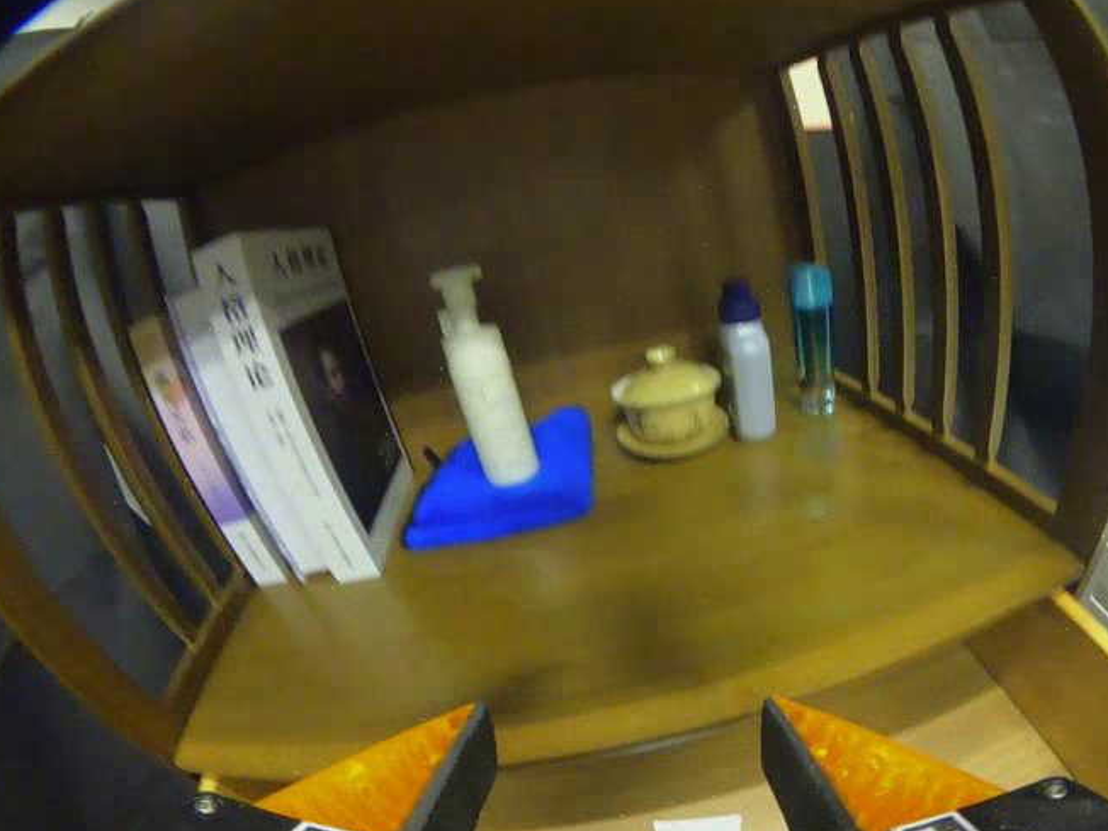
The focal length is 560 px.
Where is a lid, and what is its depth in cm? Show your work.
Location: (668, 381)
Edge pixels: (622, 377), (721, 377)
Size in the image = 721 - 622 = 99 px
Physical size: about 7.6 cm
Depth = focal length * physical size / size in the image = 560 * 7.6 / 99 = 43.0 cm
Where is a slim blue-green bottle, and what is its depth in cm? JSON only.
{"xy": [816, 337], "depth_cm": 41.9}
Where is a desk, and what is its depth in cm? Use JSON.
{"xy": [672, 609], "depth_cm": 28.4}
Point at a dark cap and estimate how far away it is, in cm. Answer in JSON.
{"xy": [740, 303], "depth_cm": 37.9}
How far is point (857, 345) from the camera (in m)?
0.47
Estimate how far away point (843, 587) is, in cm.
27.1
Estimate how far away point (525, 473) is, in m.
0.41
